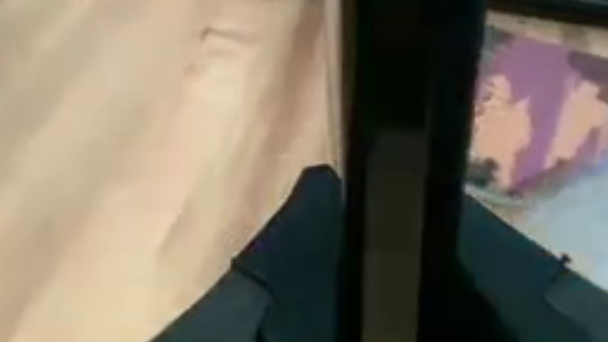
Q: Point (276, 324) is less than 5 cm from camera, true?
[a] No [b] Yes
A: [a]
